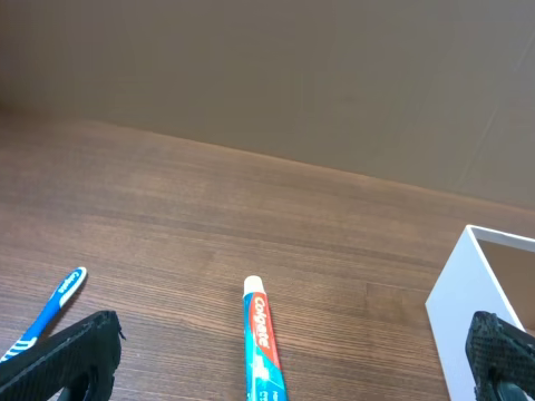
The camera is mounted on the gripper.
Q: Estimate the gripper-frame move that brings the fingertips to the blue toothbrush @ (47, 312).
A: Left: 18.6 centimeters / down: 12.1 centimeters / forward: 13.4 centimeters.
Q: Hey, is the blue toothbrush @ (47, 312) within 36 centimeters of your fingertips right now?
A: Yes.
